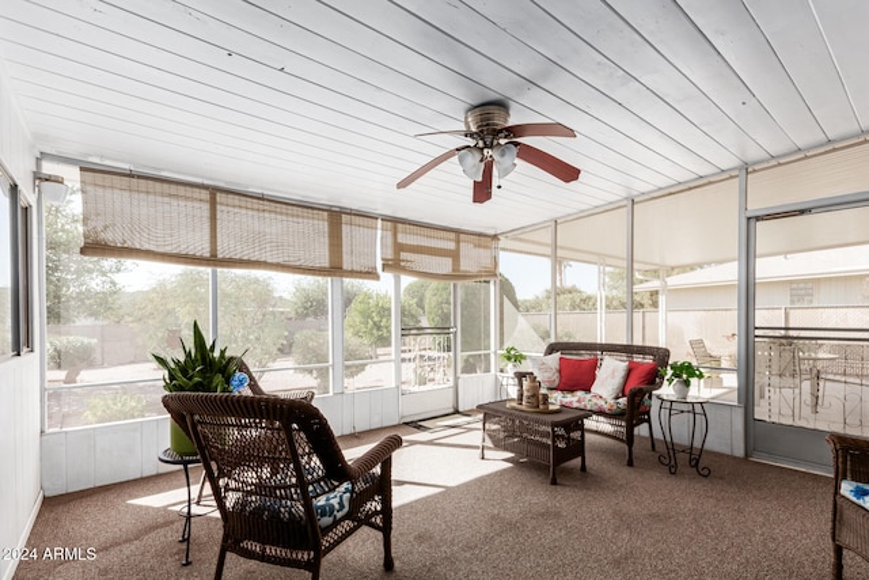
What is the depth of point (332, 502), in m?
1.916
